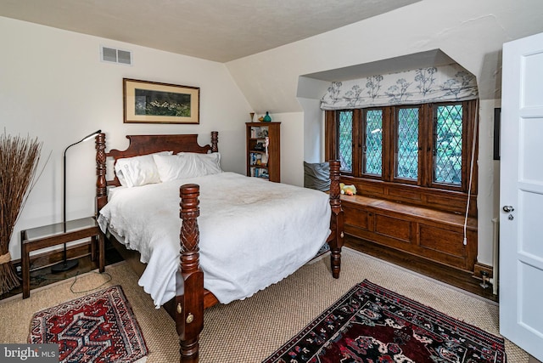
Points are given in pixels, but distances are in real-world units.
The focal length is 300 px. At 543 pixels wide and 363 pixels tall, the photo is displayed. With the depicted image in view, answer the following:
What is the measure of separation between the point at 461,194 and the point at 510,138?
1.56m

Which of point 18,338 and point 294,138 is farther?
point 294,138

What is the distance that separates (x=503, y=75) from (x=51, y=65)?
161 inches

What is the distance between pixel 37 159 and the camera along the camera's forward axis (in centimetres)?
320

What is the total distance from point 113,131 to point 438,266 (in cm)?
404

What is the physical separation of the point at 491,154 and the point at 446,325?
5.13ft

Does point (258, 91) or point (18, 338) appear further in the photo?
point (258, 91)

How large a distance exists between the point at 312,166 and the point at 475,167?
2.00 metres

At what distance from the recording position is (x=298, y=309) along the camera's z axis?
248 centimetres

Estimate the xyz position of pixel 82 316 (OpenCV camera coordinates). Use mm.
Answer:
(-1472, 1052, 2377)

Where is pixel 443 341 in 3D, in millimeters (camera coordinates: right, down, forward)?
(1179, 1095, 2092)

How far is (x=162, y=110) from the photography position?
4117mm

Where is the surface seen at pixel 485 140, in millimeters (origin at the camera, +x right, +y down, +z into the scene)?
(1966, -374, 2797)

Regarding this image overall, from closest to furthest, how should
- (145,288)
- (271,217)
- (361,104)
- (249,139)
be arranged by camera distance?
1. (145,288)
2. (271,217)
3. (361,104)
4. (249,139)

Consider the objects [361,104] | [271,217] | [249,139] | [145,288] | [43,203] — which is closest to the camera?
[145,288]

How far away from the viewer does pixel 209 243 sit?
1925mm

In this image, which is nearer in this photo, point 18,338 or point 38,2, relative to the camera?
point 18,338

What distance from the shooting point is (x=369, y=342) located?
6.88 ft

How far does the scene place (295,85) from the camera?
13.8ft

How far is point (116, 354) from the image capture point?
1980 millimetres

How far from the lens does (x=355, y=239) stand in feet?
13.3

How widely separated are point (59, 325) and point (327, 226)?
229cm

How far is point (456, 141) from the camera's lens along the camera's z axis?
11.4ft
